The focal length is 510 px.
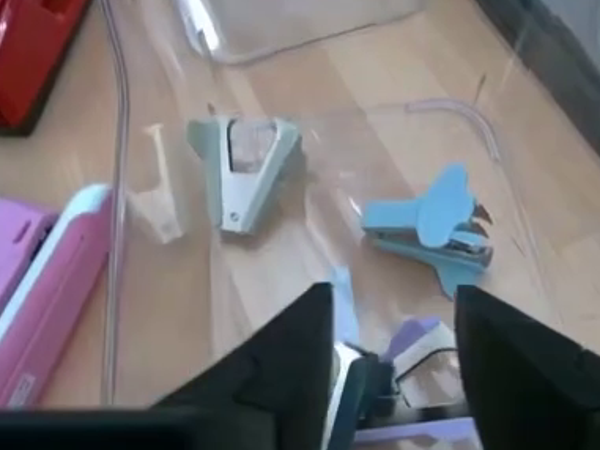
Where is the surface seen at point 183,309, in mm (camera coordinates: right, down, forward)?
(-50, 36, 226)

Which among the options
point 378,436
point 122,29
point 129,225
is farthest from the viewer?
point 122,29

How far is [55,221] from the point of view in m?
0.227

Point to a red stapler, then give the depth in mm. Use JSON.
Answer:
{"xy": [7, 18], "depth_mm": 251}

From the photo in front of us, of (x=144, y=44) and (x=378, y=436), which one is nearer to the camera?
(x=378, y=436)

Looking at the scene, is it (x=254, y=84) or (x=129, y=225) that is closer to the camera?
(x=129, y=225)

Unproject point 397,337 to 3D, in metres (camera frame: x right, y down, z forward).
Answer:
(0.041, 0.047, 0.212)

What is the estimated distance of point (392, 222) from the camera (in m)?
0.204

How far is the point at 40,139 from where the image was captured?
10.66 inches

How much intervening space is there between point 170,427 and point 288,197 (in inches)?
8.38

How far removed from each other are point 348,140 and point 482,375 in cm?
18.4

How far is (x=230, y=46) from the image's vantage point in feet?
0.950

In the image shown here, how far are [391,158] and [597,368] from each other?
0.193 meters

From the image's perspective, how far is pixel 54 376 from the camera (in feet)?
0.716

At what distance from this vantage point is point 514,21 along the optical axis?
27.6cm

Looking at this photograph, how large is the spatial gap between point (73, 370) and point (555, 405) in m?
0.204

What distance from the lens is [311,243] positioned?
0.234 metres

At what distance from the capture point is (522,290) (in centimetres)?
21.7
